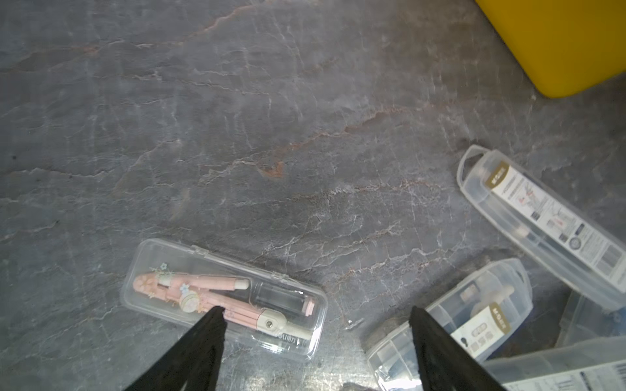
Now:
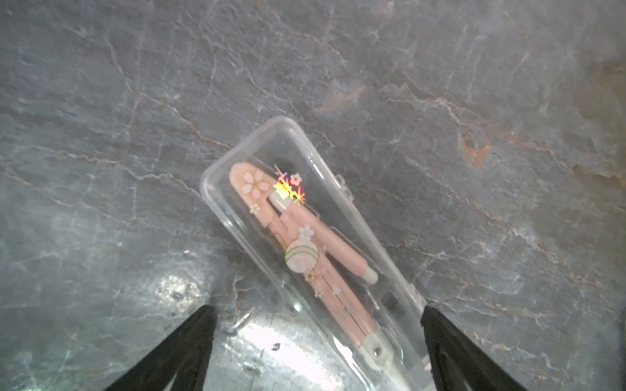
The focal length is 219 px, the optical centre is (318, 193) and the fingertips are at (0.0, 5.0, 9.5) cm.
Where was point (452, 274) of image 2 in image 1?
[308, 245]
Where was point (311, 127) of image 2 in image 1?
[173, 229]
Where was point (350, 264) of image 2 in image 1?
[224, 287]
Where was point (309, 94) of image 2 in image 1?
[162, 214]
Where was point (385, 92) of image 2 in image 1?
[202, 182]
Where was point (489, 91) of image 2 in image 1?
[261, 135]
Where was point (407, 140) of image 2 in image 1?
[229, 195]
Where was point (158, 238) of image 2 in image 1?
[127, 343]
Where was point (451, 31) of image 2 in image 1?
[218, 125]
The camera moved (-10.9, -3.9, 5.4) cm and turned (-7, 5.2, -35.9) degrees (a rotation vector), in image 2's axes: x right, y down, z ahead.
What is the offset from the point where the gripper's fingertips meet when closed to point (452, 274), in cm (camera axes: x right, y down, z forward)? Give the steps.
Same point in image 1: (308, 245)
Lens distortion: small
Corrected for the turn = (308, 245) rotated by (7, -5.2, 35.9) degrees = (269, 198)
Shift in x = 269 - 452 = -183 px
Pixels from centre = 269 - 318 = -49 px
Depth = (focal length * move right - pixels from centre * move ahead) / shift = (219 * (-10.9) - (-49) * 5.4) / (-183) = (-2387.1 - (-264.6)) / (-183) = -2122.5 / (-183) = 11.6 cm
Right of the camera: about 7.1 cm
Down from the camera: about 4.0 cm
Offset = (right, down, depth) - fingertips = (7.1, 4.0, 11.6) - (0.0, 5.0, 9.5) = (7.1, -1.0, 2.1) cm
Would the fingertips close on that exact spot? no
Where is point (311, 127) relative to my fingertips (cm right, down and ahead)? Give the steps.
Same point in image 1: (173, 229)
Lens distortion: small
Corrected for the turn = (173, 229) rotated by (7, -5.2, 35.9) degrees = (157, 100)
Shift in x = 157 - 311 = -154 px
Pixels from centre = 157 - 318 = -161 px
Depth = (focal length * move right - pixels from centre * move ahead) / shift = (219 * (-10.9) - (-161) * 5.4) / (-154) = (-2387.1 - (-869.4)) / (-154) = -1517.7 / (-154) = 9.9 cm
Right of the camera: about -0.3 cm
Down from the camera: about -2.8 cm
Offset = (right, down, depth) - fingertips = (-0.3, -2.8, 9.9) - (0.0, 5.0, 9.5) = (-0.3, -7.8, 0.4) cm
Would the fingertips close on that exact spot? no
